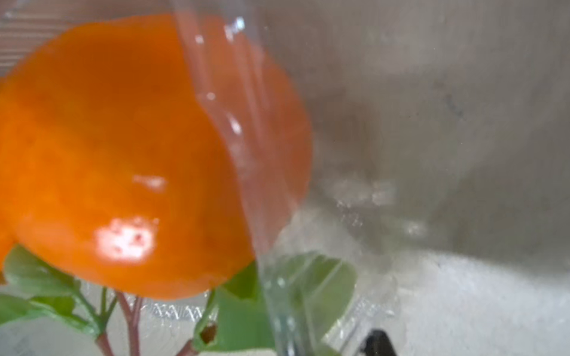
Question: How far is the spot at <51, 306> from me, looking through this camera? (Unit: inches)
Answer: The spot at <51, 306> is at a depth of 5.1 inches.

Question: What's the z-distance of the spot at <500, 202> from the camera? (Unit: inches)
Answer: The depth of the spot at <500, 202> is 3.9 inches.

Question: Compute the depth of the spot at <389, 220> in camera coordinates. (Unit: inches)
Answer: From the viewpoint of this photo, the spot at <389, 220> is 4.7 inches away.

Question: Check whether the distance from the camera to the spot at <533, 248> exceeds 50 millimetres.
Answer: yes

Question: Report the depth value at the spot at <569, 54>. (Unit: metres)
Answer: The estimated depth of the spot at <569, 54> from the camera is 0.077 metres.

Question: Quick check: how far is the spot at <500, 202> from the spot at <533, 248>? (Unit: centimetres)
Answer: A string stretched from the spot at <500, 202> to the spot at <533, 248> would measure 1.4 centimetres.

